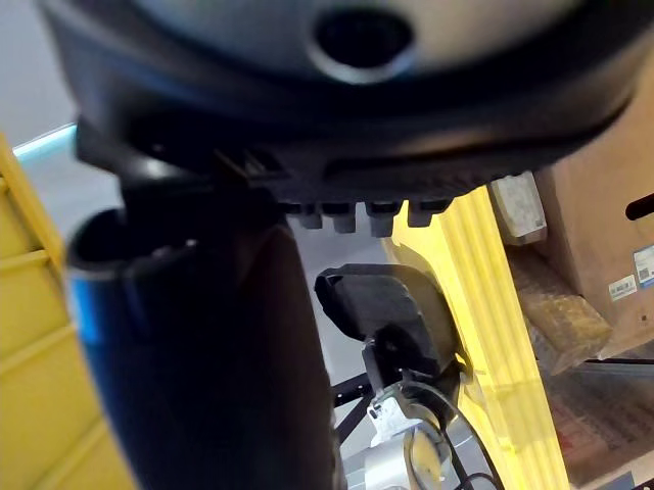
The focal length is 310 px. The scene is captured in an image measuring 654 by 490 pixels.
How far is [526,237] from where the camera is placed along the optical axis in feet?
1.641

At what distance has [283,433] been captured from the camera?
0.194ft

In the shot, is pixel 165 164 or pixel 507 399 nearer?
pixel 165 164

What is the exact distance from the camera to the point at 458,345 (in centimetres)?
31.7

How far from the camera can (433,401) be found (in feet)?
1.040

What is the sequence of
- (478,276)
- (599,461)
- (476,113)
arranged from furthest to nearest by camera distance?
(599,461) → (478,276) → (476,113)

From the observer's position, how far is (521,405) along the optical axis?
0.300 meters

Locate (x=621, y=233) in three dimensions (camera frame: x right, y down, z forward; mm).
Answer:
(423, -24, 452)

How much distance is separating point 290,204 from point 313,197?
1.16 inches

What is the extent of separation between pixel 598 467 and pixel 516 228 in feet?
1.080

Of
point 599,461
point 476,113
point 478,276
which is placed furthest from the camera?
point 599,461

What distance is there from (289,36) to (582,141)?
0.056m

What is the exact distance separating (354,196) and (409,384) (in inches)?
12.19

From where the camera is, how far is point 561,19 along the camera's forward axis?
0.137 feet

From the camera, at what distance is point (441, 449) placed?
292mm

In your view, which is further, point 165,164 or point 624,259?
point 624,259

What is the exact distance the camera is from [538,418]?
306 mm

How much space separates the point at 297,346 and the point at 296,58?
5.0 centimetres

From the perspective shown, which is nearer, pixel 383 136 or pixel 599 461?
pixel 383 136

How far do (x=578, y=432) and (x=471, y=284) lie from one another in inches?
15.05

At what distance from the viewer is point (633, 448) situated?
1.233ft

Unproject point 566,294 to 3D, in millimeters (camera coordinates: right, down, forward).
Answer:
(363, 70, 482)

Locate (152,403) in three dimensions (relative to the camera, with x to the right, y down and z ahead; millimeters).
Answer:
(-27, 23, 46)
